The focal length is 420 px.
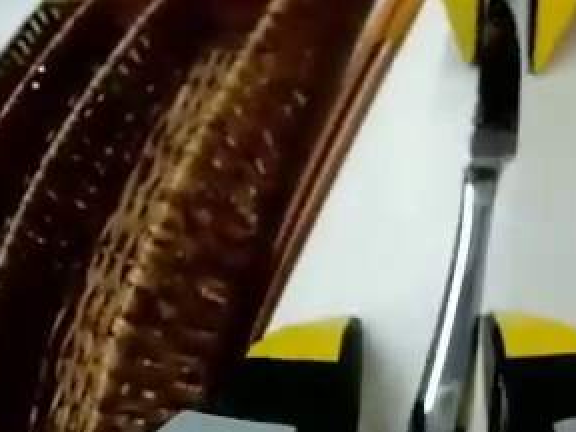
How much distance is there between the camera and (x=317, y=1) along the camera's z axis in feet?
0.522

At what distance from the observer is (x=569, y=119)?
134 millimetres

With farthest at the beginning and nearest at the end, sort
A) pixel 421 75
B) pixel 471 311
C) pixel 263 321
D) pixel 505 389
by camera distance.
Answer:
1. pixel 421 75
2. pixel 263 321
3. pixel 471 311
4. pixel 505 389

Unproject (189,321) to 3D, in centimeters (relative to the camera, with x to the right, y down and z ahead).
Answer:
(-3.1, 3.2, 12.5)

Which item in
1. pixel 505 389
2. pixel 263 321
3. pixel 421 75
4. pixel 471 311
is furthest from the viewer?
pixel 421 75

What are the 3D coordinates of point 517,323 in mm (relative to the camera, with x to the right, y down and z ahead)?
(55, 29, 93)

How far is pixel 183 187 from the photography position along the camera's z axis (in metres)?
0.117

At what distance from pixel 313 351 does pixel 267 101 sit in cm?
8.6

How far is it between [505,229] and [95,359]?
6.53 inches

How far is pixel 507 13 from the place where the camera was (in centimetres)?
16.4

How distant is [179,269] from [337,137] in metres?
0.083

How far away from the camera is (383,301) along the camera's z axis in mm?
132

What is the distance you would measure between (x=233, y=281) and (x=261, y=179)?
0.037m

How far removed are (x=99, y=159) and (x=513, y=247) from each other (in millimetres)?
173

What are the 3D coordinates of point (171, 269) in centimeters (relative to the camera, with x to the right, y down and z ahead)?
(-3.4, 1.6, 11.7)

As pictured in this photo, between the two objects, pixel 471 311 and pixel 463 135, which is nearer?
pixel 471 311

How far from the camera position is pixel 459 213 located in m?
0.135

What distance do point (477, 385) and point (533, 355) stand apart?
0.114 ft

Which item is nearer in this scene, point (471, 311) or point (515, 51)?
point (471, 311)

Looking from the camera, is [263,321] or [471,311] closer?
[471,311]

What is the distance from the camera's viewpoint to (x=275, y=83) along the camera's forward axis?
0.482 ft

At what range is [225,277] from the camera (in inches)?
5.45

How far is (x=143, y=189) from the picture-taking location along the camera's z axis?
0.185m
